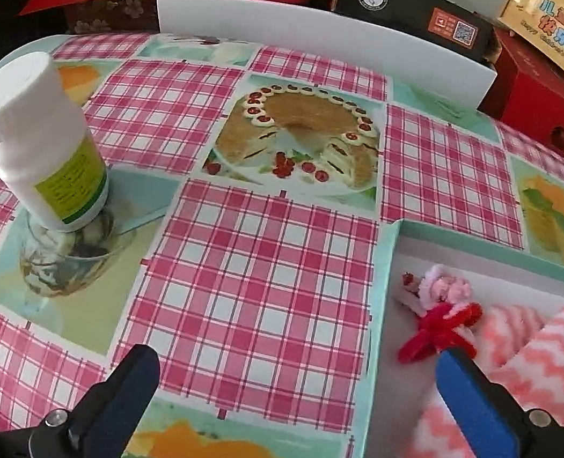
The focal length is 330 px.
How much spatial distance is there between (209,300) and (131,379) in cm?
8.3

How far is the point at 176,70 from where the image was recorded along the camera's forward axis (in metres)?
0.258

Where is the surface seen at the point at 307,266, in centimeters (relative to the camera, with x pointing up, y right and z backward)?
(-2.1, 1.4, -17.8)

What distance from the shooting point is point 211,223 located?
18.7 centimetres

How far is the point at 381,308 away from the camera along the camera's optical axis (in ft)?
0.449

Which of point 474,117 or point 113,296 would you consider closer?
point 113,296

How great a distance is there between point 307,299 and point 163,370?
0.269ft

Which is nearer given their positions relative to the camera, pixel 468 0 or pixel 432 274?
pixel 432 274

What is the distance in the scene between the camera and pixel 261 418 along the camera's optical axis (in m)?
0.134

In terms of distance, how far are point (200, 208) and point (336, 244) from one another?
0.082 meters

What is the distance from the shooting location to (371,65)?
1.060 feet

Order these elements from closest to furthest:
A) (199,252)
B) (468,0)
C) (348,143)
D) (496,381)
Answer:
1. (496,381)
2. (199,252)
3. (348,143)
4. (468,0)

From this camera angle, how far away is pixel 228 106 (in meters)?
0.239

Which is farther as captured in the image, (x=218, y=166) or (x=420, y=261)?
(x=218, y=166)

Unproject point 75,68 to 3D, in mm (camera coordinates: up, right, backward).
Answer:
(169, -212, -260)

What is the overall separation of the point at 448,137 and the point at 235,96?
0.179 m

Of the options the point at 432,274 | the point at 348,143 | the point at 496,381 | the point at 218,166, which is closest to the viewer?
the point at 496,381

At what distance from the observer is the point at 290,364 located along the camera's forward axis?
0.149 m

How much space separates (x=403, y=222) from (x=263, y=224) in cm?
7.8

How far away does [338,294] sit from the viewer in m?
0.171

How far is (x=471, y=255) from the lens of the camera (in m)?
0.171

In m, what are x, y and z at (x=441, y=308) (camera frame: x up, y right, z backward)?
(-0.037, 0.076, -0.141)

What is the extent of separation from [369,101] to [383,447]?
0.823 feet
